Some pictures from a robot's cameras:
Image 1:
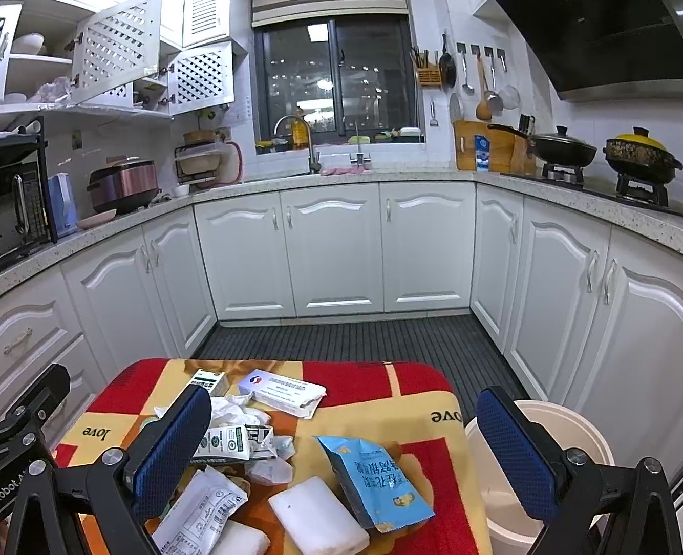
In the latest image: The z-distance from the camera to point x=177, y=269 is 126.5 cm.
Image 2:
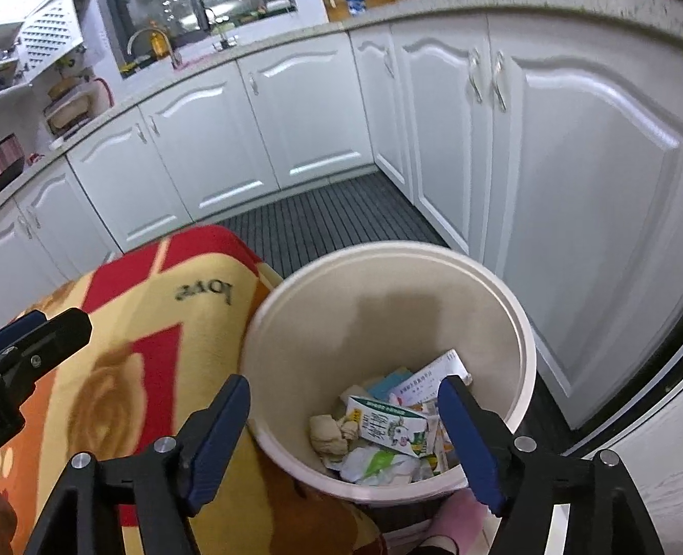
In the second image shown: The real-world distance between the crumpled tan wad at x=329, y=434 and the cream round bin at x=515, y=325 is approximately 23.8 cm.
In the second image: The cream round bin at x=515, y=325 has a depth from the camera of 24.9 cm.
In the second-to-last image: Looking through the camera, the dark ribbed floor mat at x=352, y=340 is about 148.1 cm away.
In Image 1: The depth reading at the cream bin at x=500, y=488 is 46.0 cm.
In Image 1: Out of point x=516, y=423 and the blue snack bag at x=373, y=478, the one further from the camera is the blue snack bag at x=373, y=478.
